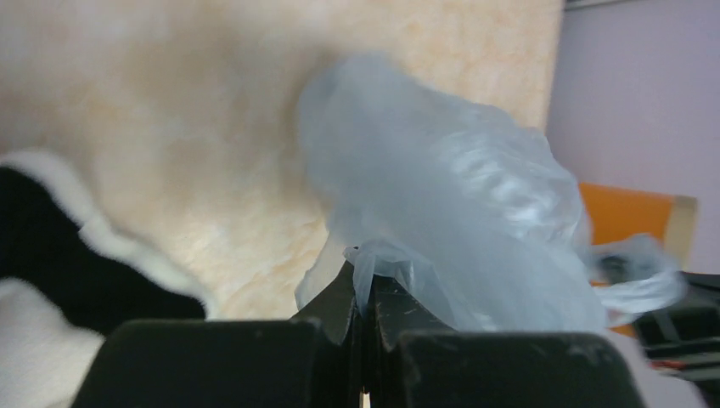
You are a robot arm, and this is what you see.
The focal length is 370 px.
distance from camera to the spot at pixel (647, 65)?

Depth: 72.0 cm.

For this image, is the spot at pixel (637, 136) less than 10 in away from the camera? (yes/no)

no

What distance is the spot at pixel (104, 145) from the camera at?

About 20.5 cm.

